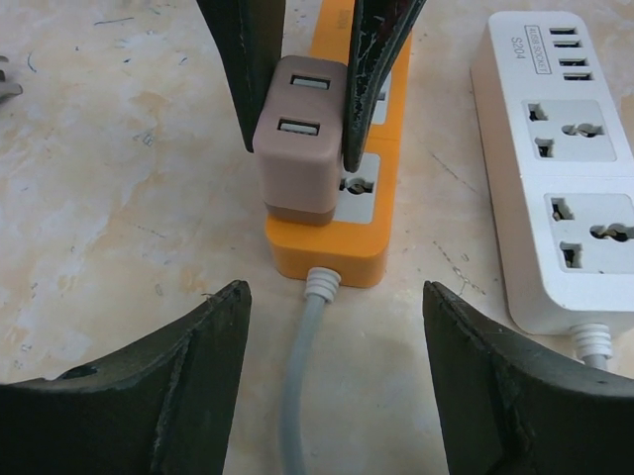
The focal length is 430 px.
- If the white plastic power strip at column 591, row 282 were nudged toward the picture's centre line, which way would it travel, right or left?
- Left
- To bring the white plastic power strip at column 591, row 282 to the middle of the view, should the viewport pan right or left?
- Right
